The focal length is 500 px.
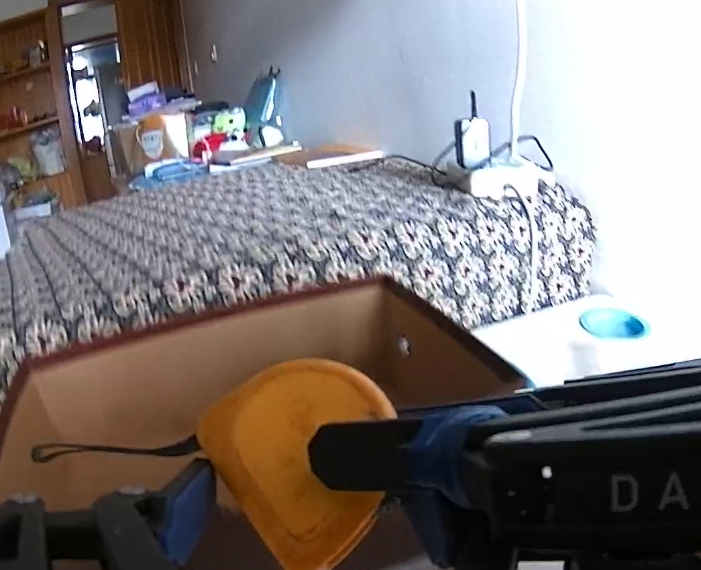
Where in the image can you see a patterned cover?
(280, 250)

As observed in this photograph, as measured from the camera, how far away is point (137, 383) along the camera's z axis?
1.205 ft

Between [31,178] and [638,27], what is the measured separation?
11.182 ft

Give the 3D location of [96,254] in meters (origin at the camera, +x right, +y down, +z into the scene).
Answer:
(-0.316, -0.046, 0.569)

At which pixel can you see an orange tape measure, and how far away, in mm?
[300,464], 133 mm

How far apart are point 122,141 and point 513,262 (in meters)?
1.721

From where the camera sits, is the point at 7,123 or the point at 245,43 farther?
the point at 7,123

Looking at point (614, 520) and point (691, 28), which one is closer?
point (614, 520)

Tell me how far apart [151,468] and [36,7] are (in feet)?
11.467

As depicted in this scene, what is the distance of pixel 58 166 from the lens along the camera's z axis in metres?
2.903

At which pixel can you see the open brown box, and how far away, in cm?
(199,384), 39.2 cm

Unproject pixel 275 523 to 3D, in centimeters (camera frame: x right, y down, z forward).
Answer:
(-2.0, 6.5, 12.5)

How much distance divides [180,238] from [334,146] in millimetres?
747

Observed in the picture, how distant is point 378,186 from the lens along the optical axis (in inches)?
29.76

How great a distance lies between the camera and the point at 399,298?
0.408m

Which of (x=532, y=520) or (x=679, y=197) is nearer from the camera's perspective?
(x=532, y=520)

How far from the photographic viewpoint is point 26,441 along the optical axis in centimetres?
28.9

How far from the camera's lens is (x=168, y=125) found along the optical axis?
156.3 centimetres

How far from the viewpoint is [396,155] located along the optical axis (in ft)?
3.443

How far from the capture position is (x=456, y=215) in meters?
0.552
